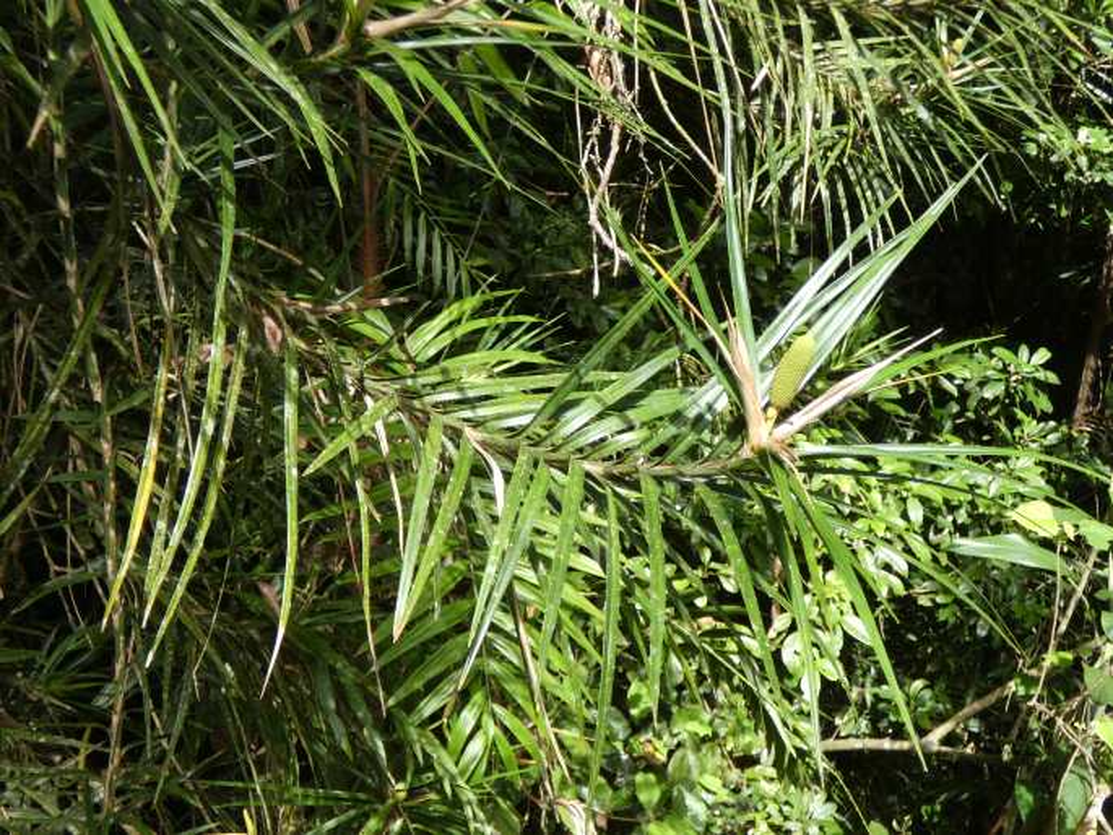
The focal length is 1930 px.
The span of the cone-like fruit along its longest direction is 0.08 m.
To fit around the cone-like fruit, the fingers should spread 0.03 m.
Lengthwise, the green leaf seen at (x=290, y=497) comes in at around 0.38 m.
